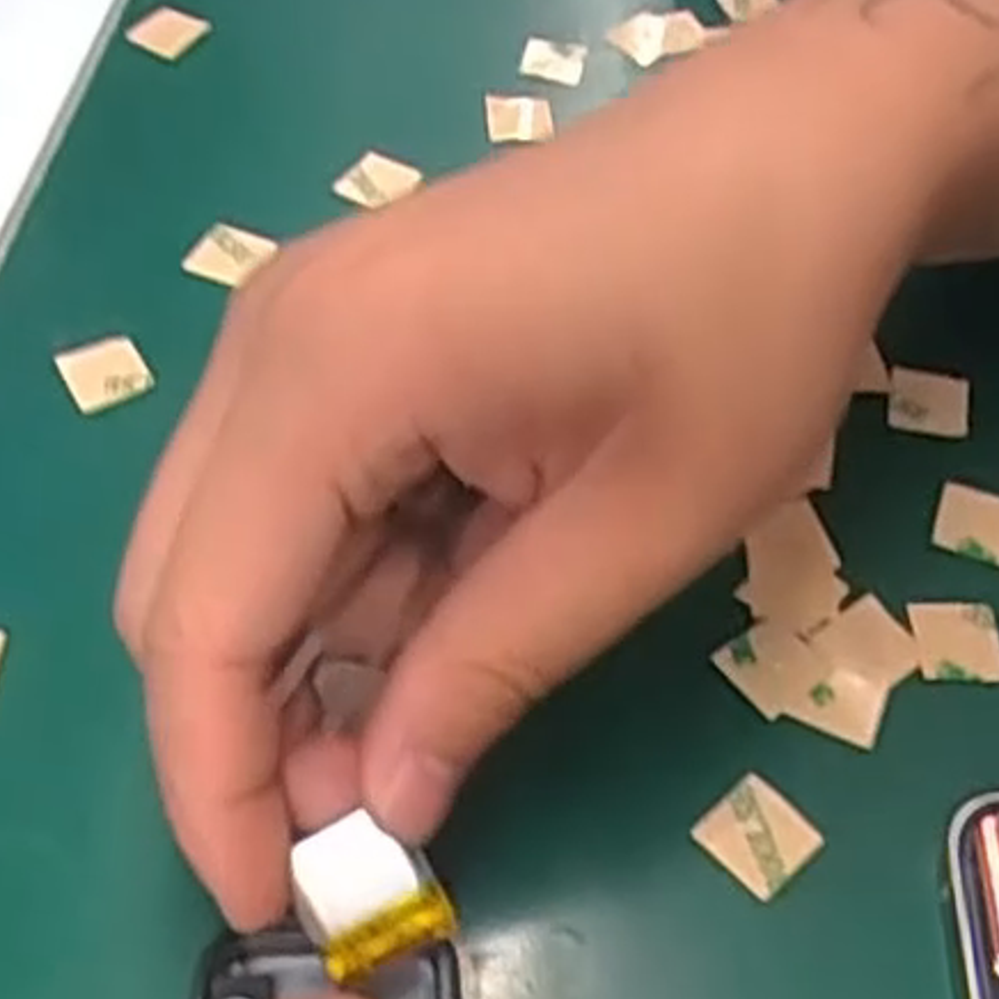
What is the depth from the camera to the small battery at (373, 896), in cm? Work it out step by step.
Edges: (332, 822), (400, 956)
Actual size across the view ~ 2.1 cm
Apparent size = sqrt((400 - 332)**2 + (956 - 822)**2) = 150 px
Focal length ~ 1470 px
Distance = focal length * actual size / apparent size = 1470 * 2.1 / 150 = 20.6 cm
